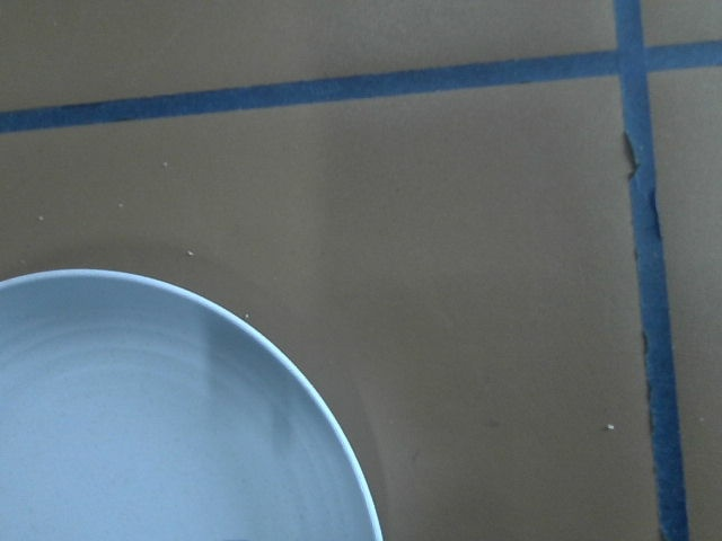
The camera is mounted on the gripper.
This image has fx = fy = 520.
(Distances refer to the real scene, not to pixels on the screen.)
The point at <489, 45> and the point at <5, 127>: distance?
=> 21.3 centimetres.
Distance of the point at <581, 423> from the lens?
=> 19.7 centimetres.
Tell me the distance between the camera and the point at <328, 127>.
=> 21.5 centimetres.
